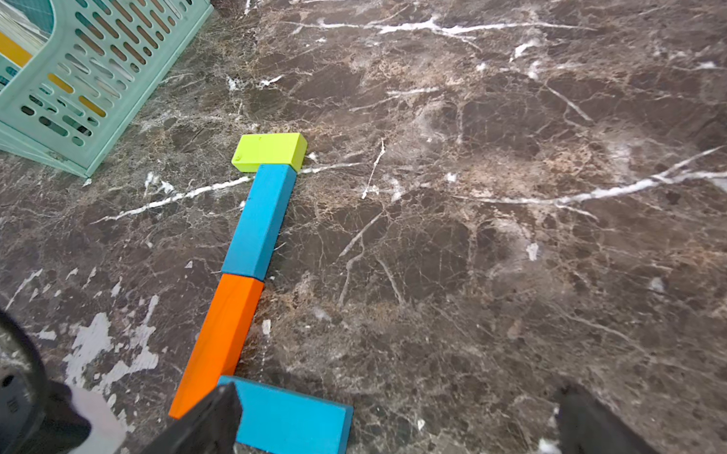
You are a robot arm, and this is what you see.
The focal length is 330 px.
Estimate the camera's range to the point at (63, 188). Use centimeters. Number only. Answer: 39.0
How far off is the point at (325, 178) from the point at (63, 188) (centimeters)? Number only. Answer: 31.4
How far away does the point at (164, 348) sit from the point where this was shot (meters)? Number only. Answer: 0.266
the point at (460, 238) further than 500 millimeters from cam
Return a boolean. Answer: false
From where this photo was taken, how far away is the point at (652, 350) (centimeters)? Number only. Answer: 16.3
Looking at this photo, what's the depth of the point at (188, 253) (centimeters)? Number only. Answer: 29.6
